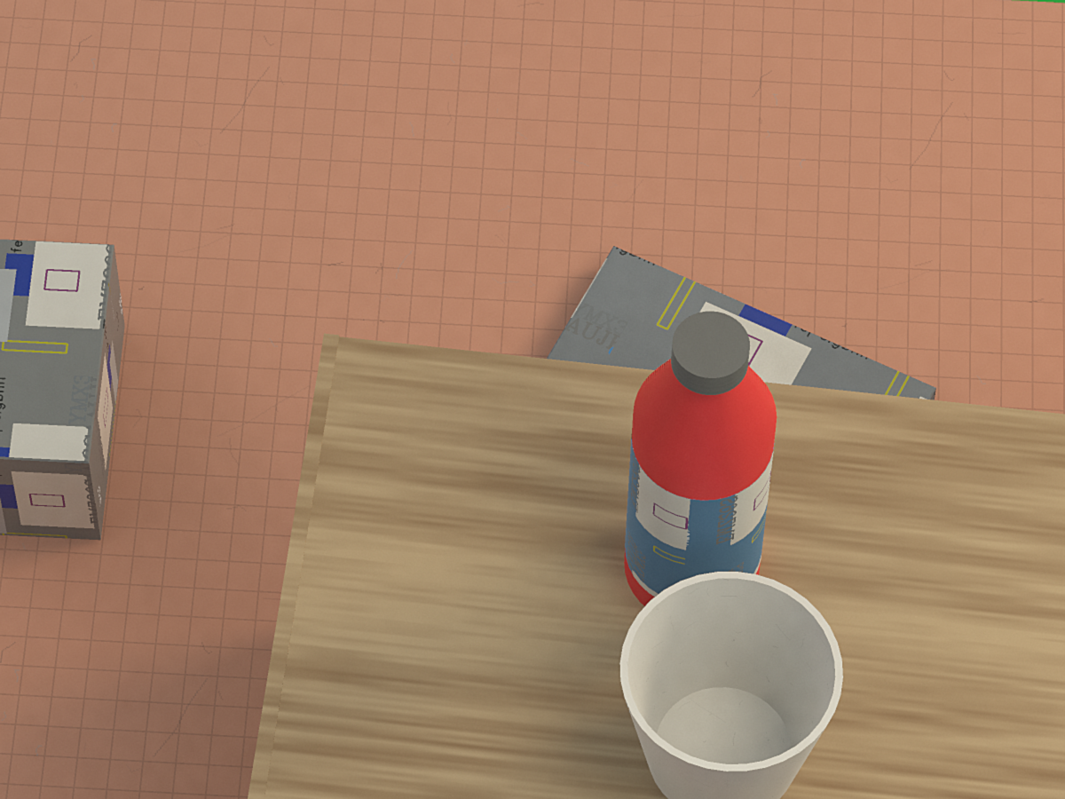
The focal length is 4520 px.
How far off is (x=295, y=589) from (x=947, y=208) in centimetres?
54.1

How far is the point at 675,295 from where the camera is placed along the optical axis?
2239 millimetres

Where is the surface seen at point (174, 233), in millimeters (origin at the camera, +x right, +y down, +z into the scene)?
(-181, -83, 2280)

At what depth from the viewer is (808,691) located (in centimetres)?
182.0

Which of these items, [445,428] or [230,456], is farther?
[230,456]

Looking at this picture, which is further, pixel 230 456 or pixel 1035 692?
pixel 230 456

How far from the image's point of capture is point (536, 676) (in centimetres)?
186.6

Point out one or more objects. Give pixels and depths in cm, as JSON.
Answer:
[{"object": "cup", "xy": [729, 685], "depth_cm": 185.9}]

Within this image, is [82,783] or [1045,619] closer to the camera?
[1045,619]

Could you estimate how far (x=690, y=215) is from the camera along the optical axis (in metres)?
2.29

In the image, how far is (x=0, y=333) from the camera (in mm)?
2159

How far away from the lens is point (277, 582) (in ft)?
7.16

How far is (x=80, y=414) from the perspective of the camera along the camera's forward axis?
2.14 metres

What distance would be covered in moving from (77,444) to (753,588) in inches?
17.51

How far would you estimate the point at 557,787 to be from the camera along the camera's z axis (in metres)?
1.84

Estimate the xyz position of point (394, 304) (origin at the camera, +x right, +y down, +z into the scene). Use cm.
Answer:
(-6.9, -4.8, 226.1)

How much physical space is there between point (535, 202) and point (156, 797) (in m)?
0.38

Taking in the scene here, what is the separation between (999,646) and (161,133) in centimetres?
62.7
